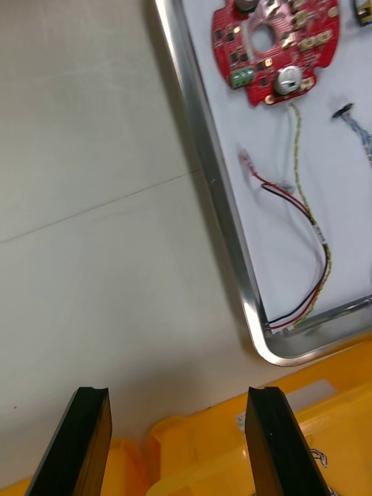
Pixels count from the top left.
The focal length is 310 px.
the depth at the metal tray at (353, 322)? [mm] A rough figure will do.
285 mm.
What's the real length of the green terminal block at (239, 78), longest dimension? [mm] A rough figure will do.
19 mm.
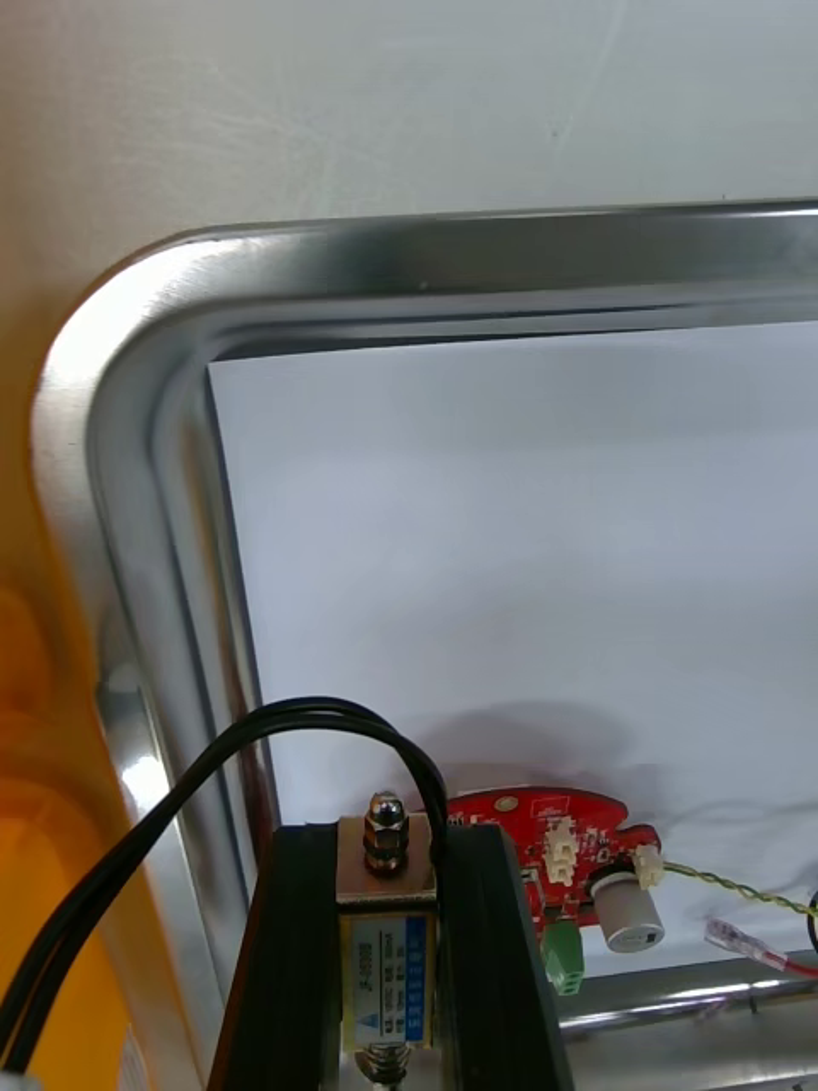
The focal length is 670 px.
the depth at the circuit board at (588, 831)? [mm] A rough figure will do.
176 mm.
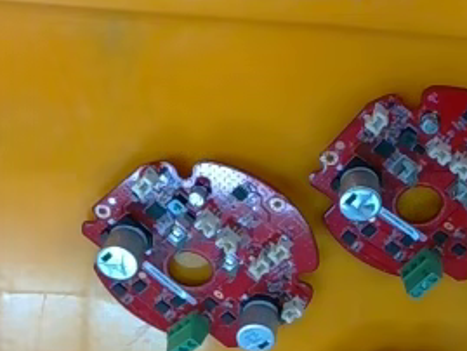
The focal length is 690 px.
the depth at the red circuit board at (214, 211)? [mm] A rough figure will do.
266 mm.
